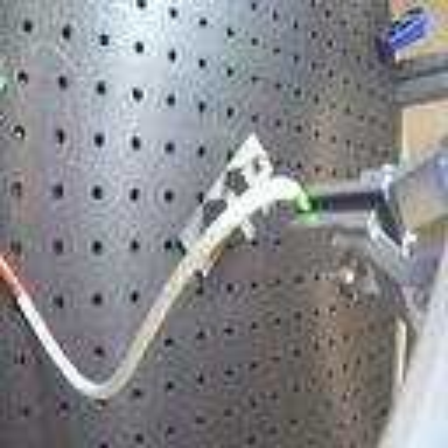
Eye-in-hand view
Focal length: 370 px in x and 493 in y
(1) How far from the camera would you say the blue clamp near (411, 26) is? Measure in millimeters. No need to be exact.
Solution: 380
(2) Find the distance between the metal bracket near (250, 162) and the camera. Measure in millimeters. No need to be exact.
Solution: 276
